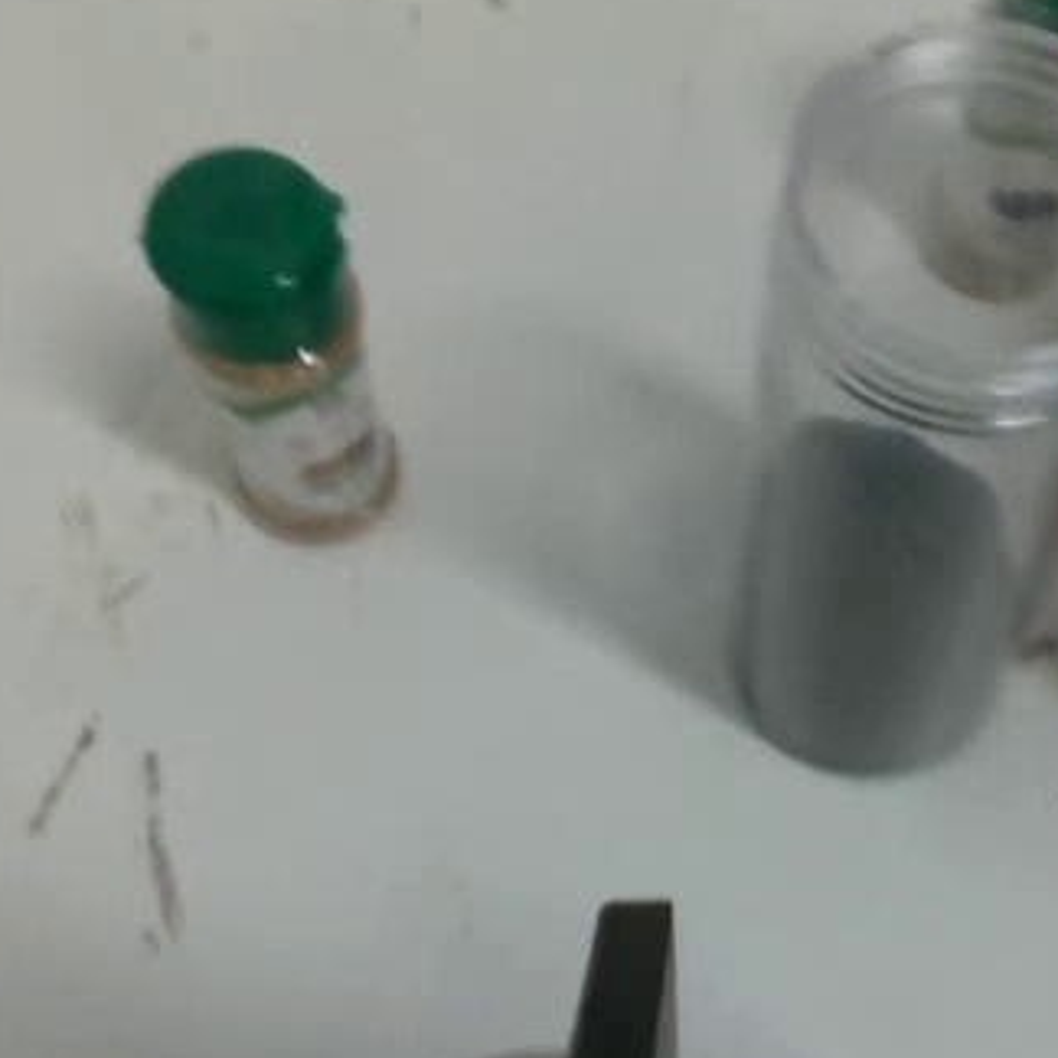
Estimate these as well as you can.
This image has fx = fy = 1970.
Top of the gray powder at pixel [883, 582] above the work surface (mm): 147
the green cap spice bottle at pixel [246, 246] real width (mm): 33
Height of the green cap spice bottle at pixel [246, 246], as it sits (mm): 102
